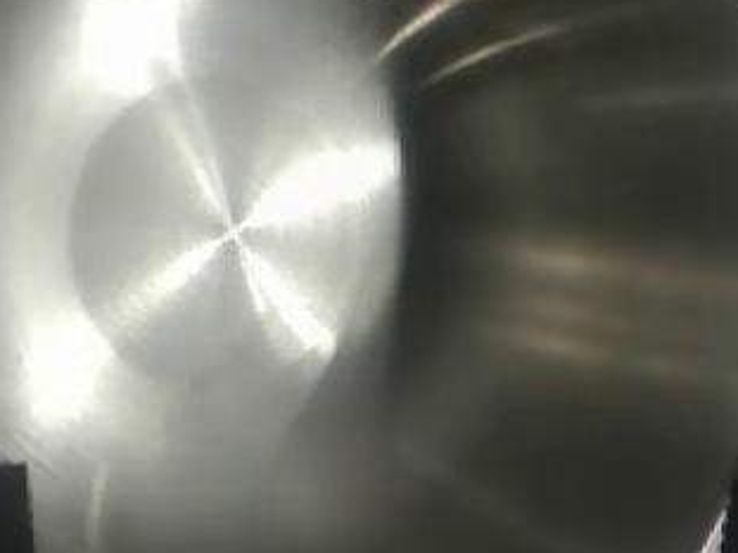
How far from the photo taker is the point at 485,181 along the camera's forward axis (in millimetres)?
300

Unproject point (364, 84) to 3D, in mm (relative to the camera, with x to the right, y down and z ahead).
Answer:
(-1, -48, 303)

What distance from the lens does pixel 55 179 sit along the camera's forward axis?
0.886 ft

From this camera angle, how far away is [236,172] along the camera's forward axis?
293 mm

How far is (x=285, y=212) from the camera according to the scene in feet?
0.989

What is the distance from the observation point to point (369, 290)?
0.315 metres

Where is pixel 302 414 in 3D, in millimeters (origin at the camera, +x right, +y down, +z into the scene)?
(-17, 35, 311)

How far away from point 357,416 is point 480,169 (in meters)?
0.070

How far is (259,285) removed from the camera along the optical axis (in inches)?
11.86

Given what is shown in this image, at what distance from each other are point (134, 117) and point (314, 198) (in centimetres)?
5.0

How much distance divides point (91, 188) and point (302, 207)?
0.176 ft

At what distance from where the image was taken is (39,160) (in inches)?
10.51

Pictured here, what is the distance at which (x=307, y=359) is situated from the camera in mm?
311

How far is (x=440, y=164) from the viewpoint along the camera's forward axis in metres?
0.306

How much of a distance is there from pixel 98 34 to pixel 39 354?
72mm

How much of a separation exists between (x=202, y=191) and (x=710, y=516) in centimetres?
13.6

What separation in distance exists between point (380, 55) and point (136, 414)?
0.105 meters

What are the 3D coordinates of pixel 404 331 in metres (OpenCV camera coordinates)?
(0.009, 0.014, 0.314)
